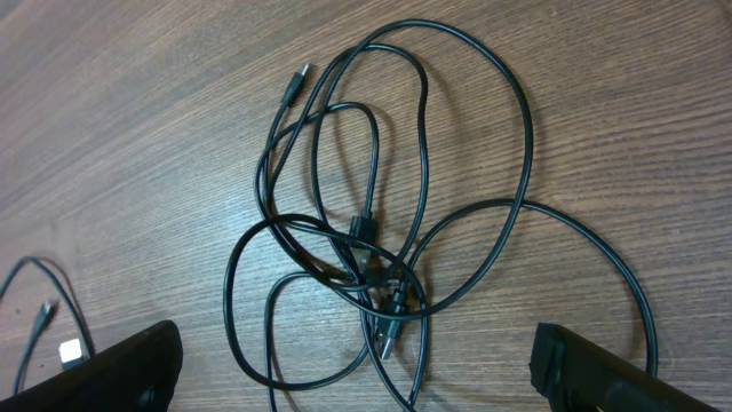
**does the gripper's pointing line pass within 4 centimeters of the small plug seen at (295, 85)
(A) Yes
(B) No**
(B) No

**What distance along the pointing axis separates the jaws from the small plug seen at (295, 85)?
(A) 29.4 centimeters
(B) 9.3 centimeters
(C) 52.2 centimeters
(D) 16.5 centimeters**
(D) 16.5 centimeters

